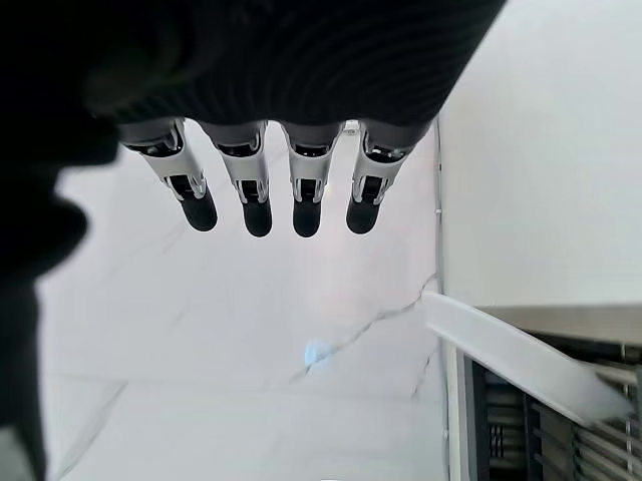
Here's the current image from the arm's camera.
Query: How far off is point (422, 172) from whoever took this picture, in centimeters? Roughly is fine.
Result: ~53 centimeters.
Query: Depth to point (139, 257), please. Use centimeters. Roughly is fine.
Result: ~55 centimeters.
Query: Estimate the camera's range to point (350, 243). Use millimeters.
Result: ~520 millimeters.
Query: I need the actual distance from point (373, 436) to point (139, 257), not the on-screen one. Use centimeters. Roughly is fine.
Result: ~48 centimeters.
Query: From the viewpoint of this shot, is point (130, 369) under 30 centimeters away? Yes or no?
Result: No.
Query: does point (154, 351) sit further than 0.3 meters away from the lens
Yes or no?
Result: Yes.
